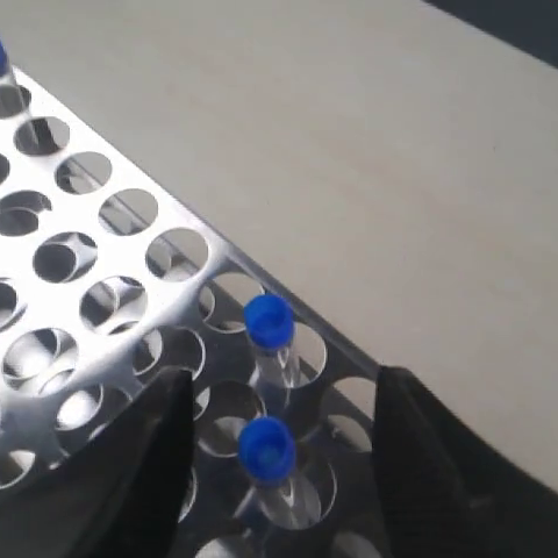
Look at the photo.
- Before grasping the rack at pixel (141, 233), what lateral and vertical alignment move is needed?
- Left by 2.0 in, then up by 0.3 in
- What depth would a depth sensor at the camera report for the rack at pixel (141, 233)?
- About 7.9 in
